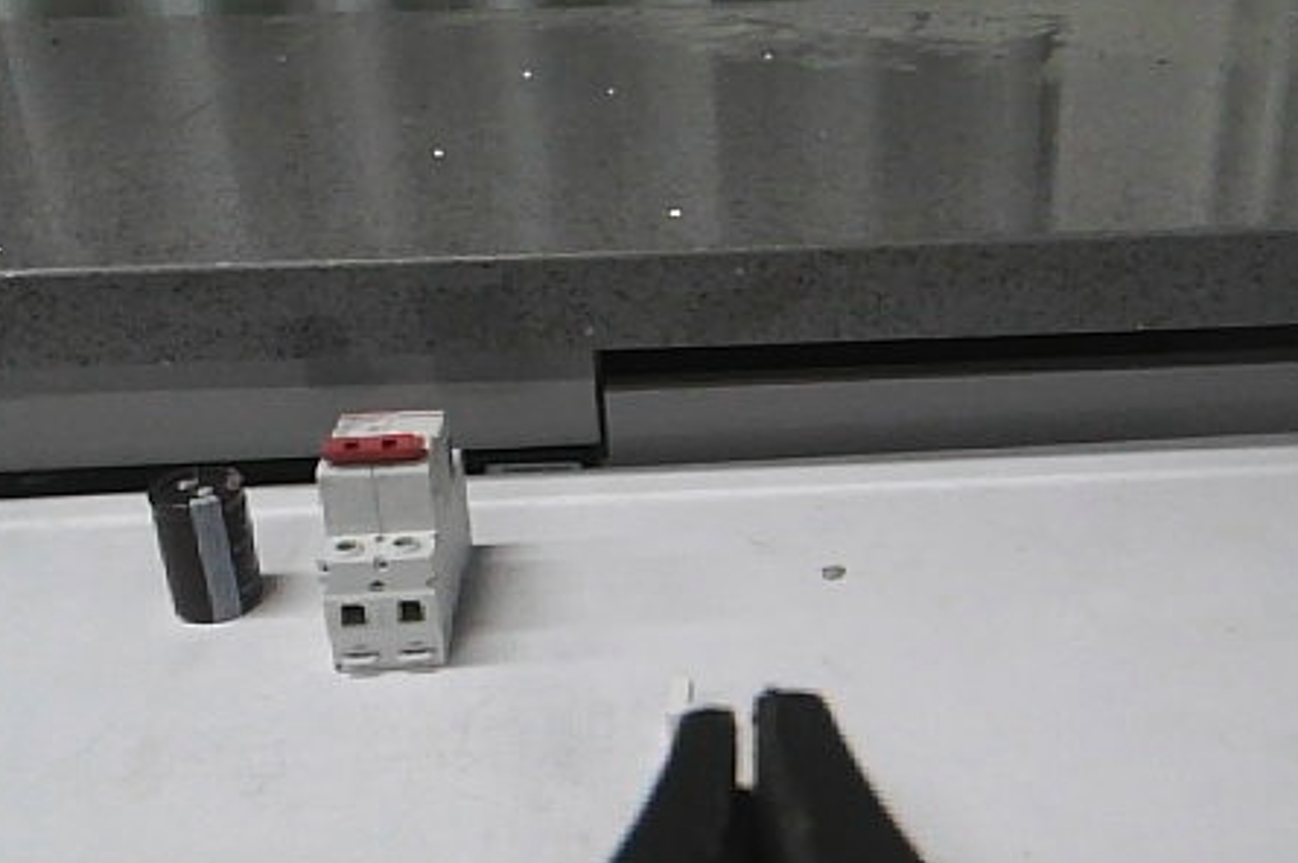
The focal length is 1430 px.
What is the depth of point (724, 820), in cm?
9.2
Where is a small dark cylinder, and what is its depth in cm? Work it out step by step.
Position in the image: (199, 505)
Opposite edges: (192, 466), (221, 621)
Apparent size = sqrt((221 - 192)^2 + (621 - 466)^2) = 158 px
Physical size: about 5.3 cm
Depth = focal length * physical size / apparent size = 1430 * 5.3 / 158 = 48.0 cm
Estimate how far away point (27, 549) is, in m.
0.538
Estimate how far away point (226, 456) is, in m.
0.584
